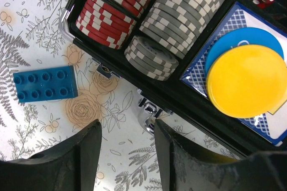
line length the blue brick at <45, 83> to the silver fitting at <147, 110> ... 10.7 cm
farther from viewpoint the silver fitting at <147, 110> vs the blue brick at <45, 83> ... the blue brick
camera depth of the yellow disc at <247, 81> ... 11.9 cm
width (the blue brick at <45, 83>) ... 3.1 cm
